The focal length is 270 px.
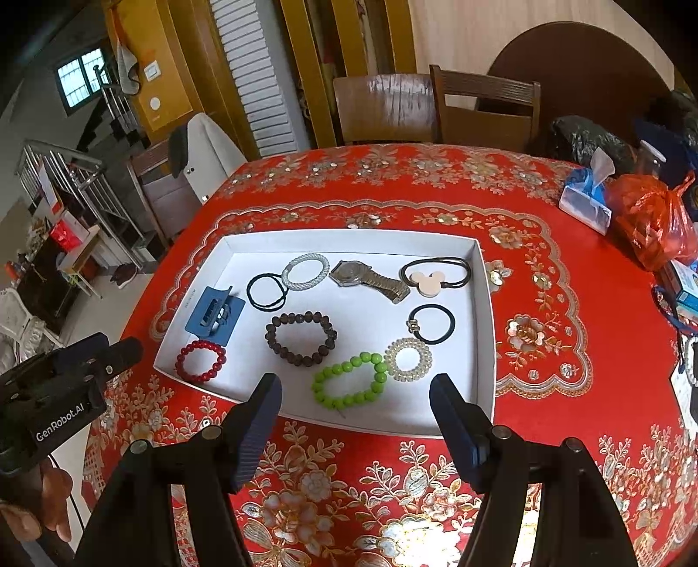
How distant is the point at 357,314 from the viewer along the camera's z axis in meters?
0.273

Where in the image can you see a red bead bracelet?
[200, 360]

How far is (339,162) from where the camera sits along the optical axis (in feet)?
1.604

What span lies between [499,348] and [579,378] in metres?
0.100

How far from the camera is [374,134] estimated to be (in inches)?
32.84

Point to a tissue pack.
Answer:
[585, 201]

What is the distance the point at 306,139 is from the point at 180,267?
97.7 centimetres

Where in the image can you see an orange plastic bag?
(654, 222)

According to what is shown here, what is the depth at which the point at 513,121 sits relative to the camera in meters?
0.616

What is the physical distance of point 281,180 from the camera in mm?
481

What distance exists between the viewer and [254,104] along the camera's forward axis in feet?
2.631

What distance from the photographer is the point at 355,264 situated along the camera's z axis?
0.293 metres

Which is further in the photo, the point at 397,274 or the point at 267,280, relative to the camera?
the point at 267,280

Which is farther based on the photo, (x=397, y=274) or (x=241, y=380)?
(x=397, y=274)

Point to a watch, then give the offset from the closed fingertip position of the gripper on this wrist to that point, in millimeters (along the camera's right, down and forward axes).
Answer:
(368, 279), offset (16, -68, 150)

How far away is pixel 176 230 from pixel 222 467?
1.122 meters

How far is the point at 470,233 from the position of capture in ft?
1.052

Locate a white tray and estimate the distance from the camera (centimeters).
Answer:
[486,330], 21.9 centimeters

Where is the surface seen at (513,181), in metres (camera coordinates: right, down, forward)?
(0.296, -0.236, 0.388)

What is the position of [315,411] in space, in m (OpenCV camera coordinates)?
(-0.032, 0.089, 0.223)

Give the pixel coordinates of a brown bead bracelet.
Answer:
(301, 337)

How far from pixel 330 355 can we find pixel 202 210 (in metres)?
0.457

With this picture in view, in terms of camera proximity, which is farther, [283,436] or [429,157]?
[429,157]
